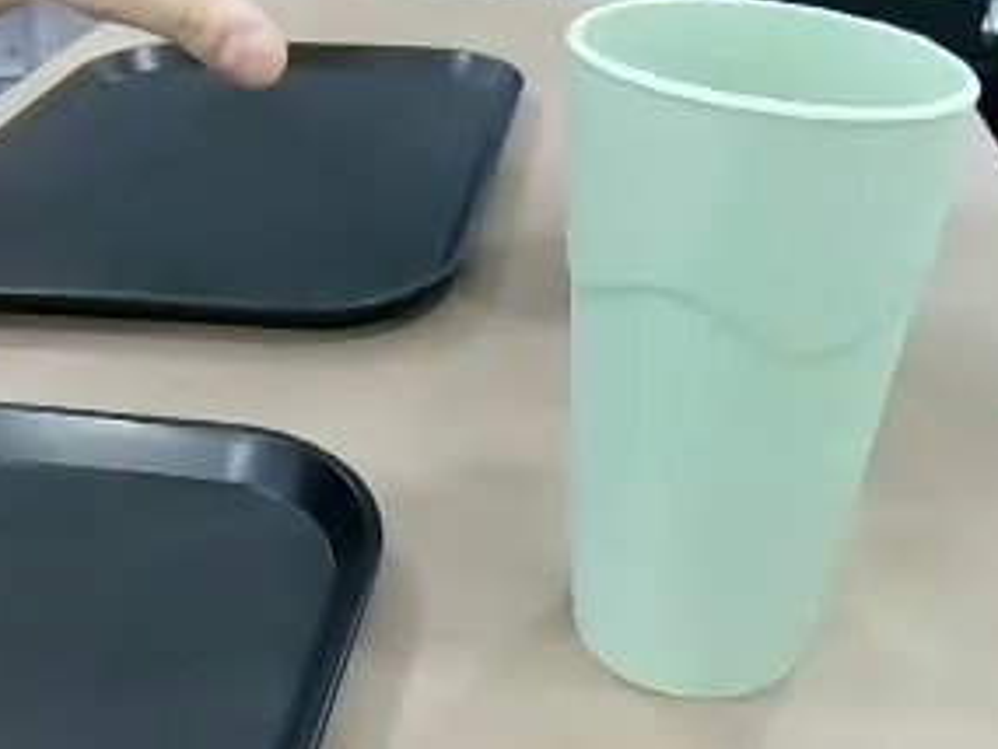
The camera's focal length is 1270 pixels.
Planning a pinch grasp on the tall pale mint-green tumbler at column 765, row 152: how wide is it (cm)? The tall pale mint-green tumbler at column 765, row 152 measures 7.1 centimeters across.
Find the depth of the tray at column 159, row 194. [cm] The tray at column 159, row 194 lies at roughly 54.7 centimeters from the camera.
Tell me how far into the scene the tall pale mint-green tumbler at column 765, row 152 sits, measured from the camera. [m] The z-distance from the camera to the tall pale mint-green tumbler at column 765, row 152 is 0.225 meters.
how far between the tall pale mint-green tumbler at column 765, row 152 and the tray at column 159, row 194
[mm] distance from the tall pale mint-green tumbler at column 765, row 152 to the tray at column 159, row 194 is roughly 403 millimeters
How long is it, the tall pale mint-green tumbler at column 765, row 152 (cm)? The estimated length of the tall pale mint-green tumbler at column 765, row 152 is 17.1 centimeters.
